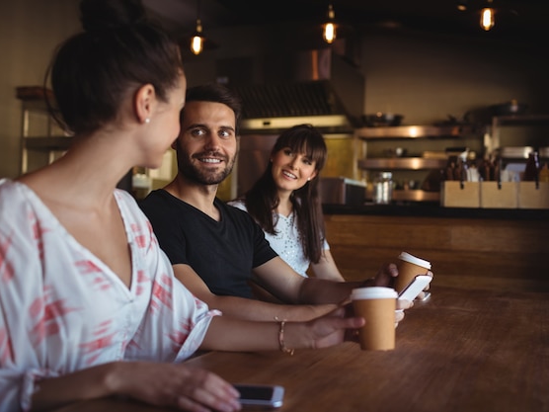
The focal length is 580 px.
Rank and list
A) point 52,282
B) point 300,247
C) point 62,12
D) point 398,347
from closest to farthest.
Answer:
point 52,282
point 398,347
point 300,247
point 62,12

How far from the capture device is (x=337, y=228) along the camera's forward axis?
13.2ft

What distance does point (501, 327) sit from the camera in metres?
1.63

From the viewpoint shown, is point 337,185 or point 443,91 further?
point 443,91

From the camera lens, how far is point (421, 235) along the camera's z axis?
3.77 m

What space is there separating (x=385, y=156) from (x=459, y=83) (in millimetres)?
1339

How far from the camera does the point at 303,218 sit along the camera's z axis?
9.82 feet

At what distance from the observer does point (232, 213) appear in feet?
6.89

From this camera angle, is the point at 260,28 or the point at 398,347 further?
the point at 260,28

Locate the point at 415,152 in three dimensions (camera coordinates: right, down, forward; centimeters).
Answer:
(175, -66, 727)

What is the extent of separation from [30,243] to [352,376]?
0.62 meters

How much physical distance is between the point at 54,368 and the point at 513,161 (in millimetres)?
6593

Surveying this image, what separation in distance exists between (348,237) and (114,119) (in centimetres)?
303

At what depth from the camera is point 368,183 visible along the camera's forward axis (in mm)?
7475

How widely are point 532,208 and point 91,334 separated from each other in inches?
124

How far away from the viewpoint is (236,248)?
198cm

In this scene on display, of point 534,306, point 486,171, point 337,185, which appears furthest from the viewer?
point 337,185

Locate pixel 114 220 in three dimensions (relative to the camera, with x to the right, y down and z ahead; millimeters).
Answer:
(-335, 31, 1218)

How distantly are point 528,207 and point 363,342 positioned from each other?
302 cm

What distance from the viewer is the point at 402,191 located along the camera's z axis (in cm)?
686

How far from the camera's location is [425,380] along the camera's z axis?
109 cm

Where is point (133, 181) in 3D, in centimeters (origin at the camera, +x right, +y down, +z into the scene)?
(-163, -29, 674)

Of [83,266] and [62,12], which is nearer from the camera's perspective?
[83,266]
